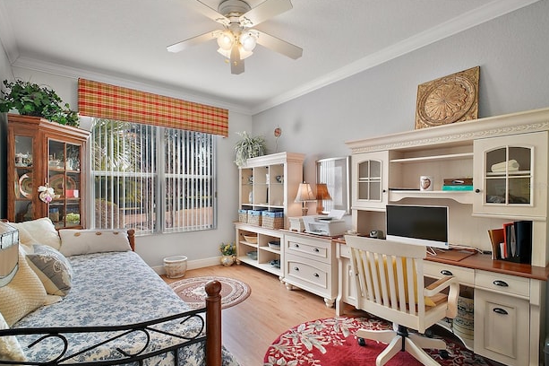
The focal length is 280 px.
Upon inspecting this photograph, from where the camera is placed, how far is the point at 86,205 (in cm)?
342

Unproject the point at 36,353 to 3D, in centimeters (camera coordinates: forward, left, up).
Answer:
(108, 94, -67)

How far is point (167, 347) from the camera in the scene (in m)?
1.19

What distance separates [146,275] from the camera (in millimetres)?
2138

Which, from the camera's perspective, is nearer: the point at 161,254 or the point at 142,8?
the point at 142,8

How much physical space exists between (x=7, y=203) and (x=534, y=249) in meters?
4.31

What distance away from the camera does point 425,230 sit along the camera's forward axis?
8.08 ft

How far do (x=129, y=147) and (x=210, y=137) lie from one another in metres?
1.24

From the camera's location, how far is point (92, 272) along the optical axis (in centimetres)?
220

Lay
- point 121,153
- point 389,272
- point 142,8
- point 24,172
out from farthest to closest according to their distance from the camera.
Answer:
point 121,153 → point 24,172 → point 142,8 → point 389,272

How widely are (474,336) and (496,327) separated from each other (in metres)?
0.18

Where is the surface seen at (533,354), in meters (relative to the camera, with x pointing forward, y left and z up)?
(1.73, -1.63, -1.08)

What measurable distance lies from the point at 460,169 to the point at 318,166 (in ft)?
5.54

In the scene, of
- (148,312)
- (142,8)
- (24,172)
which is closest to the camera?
(148,312)

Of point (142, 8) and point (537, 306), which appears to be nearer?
point (537, 306)

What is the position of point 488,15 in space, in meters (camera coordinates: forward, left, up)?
(2.29, -1.76, 1.37)

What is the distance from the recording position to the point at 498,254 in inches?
81.9

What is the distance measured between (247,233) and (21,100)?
3.34 meters

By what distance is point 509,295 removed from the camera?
1.82 m

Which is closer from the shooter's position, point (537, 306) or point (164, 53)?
point (537, 306)

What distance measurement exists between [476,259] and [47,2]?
387 centimetres

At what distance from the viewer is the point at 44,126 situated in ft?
8.78

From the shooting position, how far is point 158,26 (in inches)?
97.2
